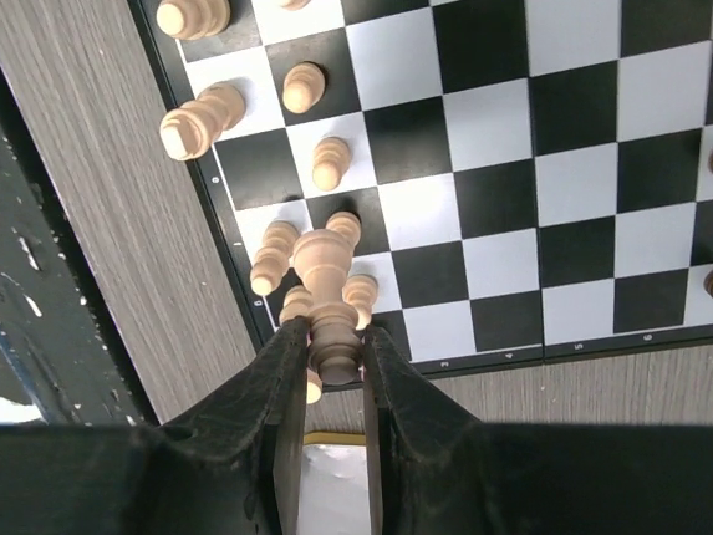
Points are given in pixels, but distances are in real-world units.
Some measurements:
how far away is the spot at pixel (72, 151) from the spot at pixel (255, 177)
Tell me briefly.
Best guess: 0.091 meters.
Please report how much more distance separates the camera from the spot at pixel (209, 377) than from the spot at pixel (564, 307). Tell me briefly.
About 0.054 meters further away.
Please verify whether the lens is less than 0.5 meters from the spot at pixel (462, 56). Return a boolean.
True
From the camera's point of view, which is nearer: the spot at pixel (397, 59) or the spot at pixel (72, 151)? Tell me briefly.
Looks like the spot at pixel (397, 59).
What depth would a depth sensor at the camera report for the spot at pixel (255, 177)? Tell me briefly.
Maybe 0.228 meters.
